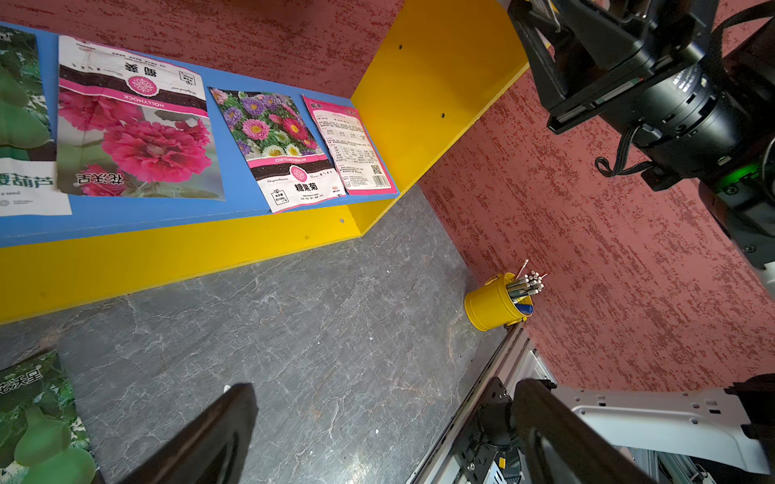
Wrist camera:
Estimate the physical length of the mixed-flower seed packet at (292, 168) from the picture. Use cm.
16.8
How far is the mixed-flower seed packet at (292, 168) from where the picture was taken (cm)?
34.3
